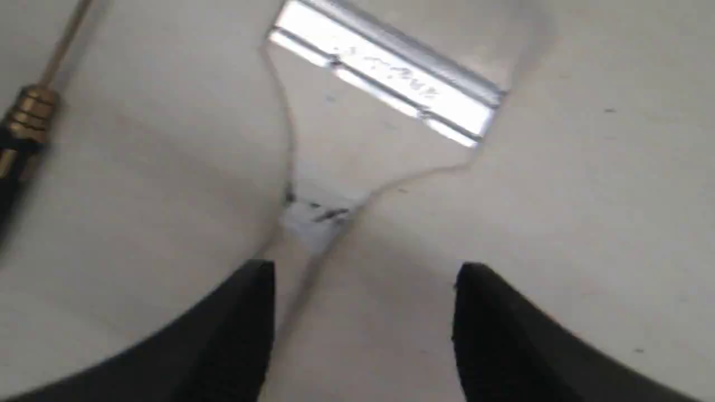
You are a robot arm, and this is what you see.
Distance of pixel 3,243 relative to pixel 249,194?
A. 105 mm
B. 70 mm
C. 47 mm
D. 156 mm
A
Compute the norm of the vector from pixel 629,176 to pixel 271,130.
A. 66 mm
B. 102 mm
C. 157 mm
C
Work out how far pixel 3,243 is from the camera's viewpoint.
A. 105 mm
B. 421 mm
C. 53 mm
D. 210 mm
D
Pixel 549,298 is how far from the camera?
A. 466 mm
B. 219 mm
B
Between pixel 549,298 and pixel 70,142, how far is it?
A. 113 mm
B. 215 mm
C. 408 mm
B
